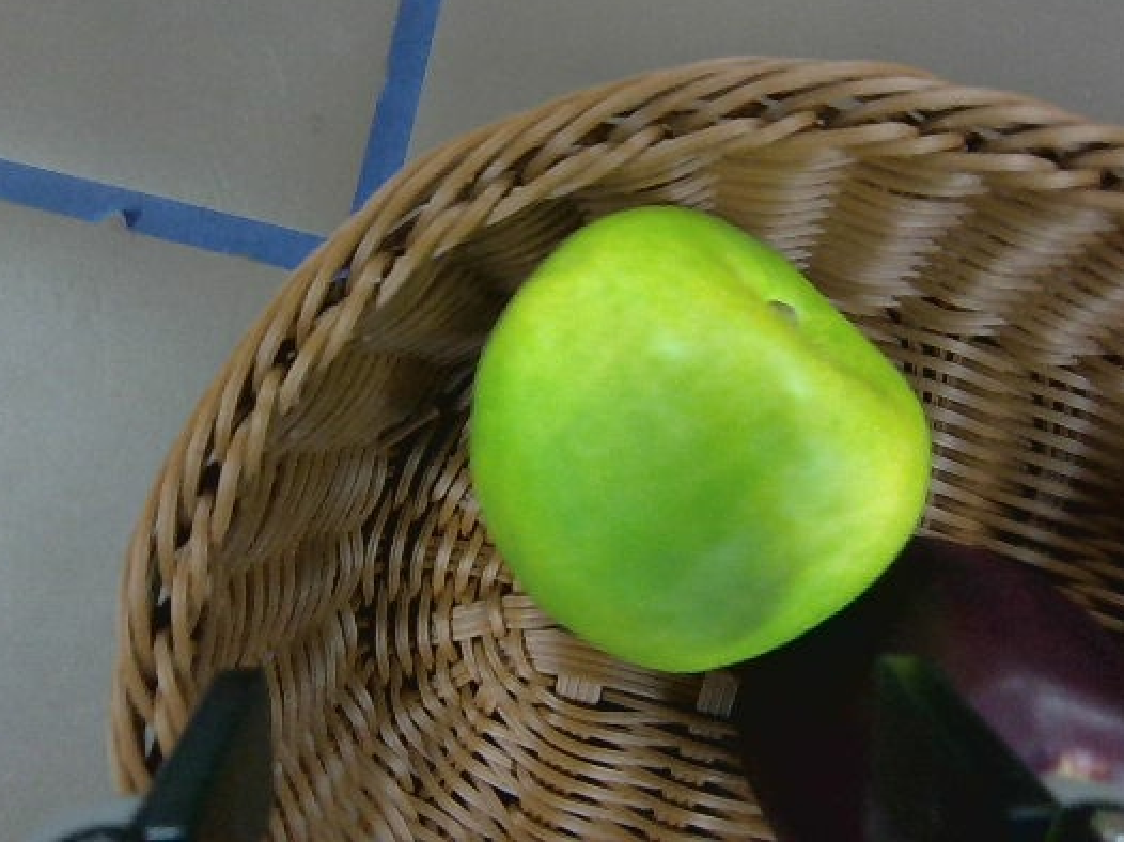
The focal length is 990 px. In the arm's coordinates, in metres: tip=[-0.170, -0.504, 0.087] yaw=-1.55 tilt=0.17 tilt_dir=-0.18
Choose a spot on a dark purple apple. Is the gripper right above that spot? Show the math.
Dark purple apple: at (1046, 676)
Going straight down, the gripper lands at: (548, 638)
Error right in the image ≈ 0.086 m
Error up in the image ≈ -0.005 m
Image right, in the arm's axes = (cos(yaw), sin(yaw)) = (cos(-1.55), sin(-1.55)) = (0.021, -1.000)
Image up, in the arm's axes = (-sin(yaw), cos(yaw)) = (1.000, 0.021)
Move = error right × image right + error up × image up = 0.086 × (0.021, -1.000) + (-0.005) × (1.000, 0.021) = (-0.003, -0.086) m
Goal = tip + move = (-0.170, -0.504) + (-0.003, -0.086) = (-0.173, -0.590) m
Distance to move = √((-0.003)² + (-0.086)²) = 0.086 m
Lined up (within 0.02 m)? 0.086 ≥ 0.02, so no
